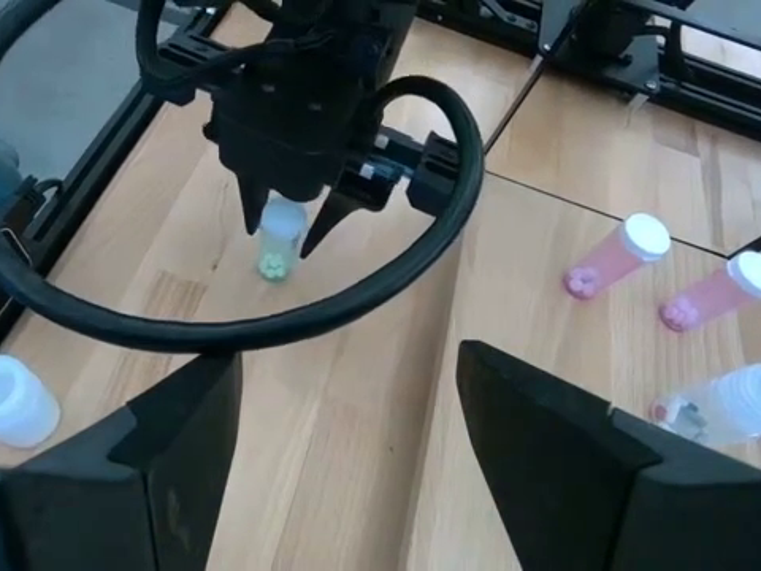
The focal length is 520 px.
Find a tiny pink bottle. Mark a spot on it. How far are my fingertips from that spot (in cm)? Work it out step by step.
Where the fingertips would meet: at (355, 372), depth ~ 10.9 cm
Tiny pink bottle: at (633, 246), depth ~ 28.2 cm
Forward = object depth - fingertip depth = 28.2 - 10.9 = 17.3 cm
Right of the fingertips ~ 17.0 cm
Down from the fingertips ~ -3.9 cm
Total distance = sqrt(forward**2 + right**2 + down**2) = sqrt(17.3**2 + 17.0**2 + (-3.9)**2) = 24.6 cm
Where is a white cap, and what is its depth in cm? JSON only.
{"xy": [753, 270], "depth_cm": 28.5}
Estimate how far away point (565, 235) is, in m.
0.357
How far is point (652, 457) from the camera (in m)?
0.062
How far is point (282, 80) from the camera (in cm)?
21.4
